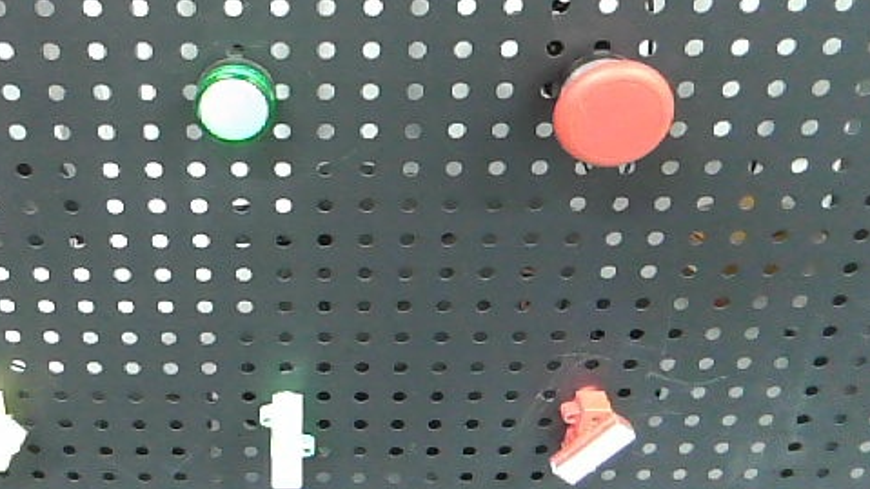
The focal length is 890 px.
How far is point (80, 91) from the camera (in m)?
0.315
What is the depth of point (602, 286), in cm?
35.4
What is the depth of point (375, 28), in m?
0.305
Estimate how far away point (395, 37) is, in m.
0.306
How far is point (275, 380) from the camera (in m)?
0.373
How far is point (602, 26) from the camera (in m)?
0.305
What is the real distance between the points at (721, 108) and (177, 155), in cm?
19.7
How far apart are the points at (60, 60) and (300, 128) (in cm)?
8.7
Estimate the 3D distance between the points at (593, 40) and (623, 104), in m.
0.027
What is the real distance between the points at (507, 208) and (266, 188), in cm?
9.1
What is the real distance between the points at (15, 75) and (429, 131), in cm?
14.7
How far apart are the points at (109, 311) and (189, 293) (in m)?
0.034
